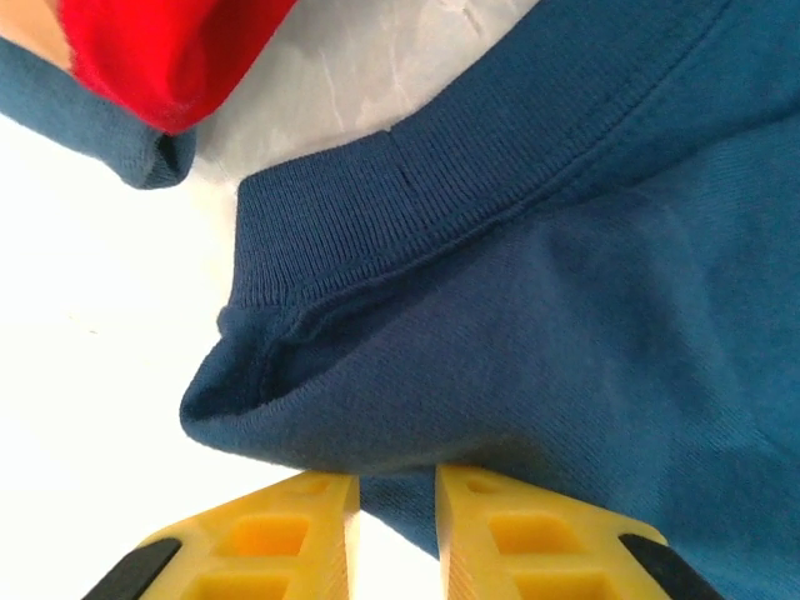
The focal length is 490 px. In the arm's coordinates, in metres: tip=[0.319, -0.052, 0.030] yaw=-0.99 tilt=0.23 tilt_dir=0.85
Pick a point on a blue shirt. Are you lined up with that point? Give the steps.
Blue shirt: at (75, 113)
Spot straight below the gripper: (397, 487)
Gap right in the picture ~ -0.043 m
Gap up in the picture ~ 0.067 m
Picture right, in the arm's axes = (cos(yaw), sin(yaw)) = (cos(-0.99), sin(-0.99)) = (0.549, -0.836)
Picture up, in the arm's axes = (-sin(yaw), cos(yaw)) = (0.836, 0.549)
Move = gap right * picture right + gap up * picture up = -0.043 * (0.549, -0.836) + 0.067 * (0.836, 0.549) = (0.032, 0.073) m
Goal = tip + move = (0.319, -0.052) + (0.032, 0.073) = (0.351, 0.021) m
Distance to move = sqrt(0.032**2 + 0.073**2) = 0.080 m
Lined up (within 0.02 m)? 0.080 >= 0.02, so no
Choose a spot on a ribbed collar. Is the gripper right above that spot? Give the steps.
Ribbed collar: at (411, 201)
Spot straight below the gripper: (397, 487)
Gap right in the picture ~ 0.003 m
Gap up in the picture ~ 0.053 m
Picture right, in the arm's axes = (cos(yaw), sin(yaw)) = (cos(-0.99), sin(-0.99)) = (0.549, -0.836)
Picture up, in the arm's axes = (-sin(yaw), cos(yaw)) = (0.836, 0.549)
Move = gap right * picture right + gap up * picture up = 0.003 * (0.549, -0.836) + 0.053 * (0.836, 0.549) = (0.046, 0.027) m
Goal = tip + move = (0.319, -0.052) + (0.046, 0.027) = (0.365, -0.025) m
Distance to move = sqrt(0.046**2 + 0.027**2) = 0.053 m
Lined up (within 0.02 m)? 0.053 >= 0.02, so no
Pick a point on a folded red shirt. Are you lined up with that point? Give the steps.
Folded red shirt: at (164, 49)
Spot straight below the gripper: (397, 487)
Gap right in the picture ~ -0.019 m
Gap up in the picture ~ 0.069 m
Picture right, in the arm's axes = (cos(yaw), sin(yaw)) = (cos(-0.99), sin(-0.99)) = (0.549, -0.836)
Picture up, in the arm's axes = (-sin(yaw), cos(yaw)) = (0.836, 0.549)
Move = gap right * picture right + gap up * picture up = -0.019 * (0.549, -0.836) + 0.069 * (0.836, 0.549) = (0.047, 0.054) m
Goal = tip + move = (0.319, -0.052) + (0.047, 0.054) = (0.366, 0.002) m
Distance to move = sqrt(0.047**2 + 0.054**2) = 0.072 m
Lined up (within 0.02 m)? 0.072 >= 0.02, so no
